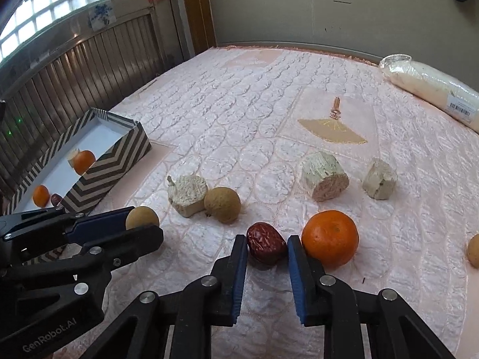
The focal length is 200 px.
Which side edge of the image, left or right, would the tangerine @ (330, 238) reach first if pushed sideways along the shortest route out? Right.
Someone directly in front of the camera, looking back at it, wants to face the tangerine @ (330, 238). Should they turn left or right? Left.
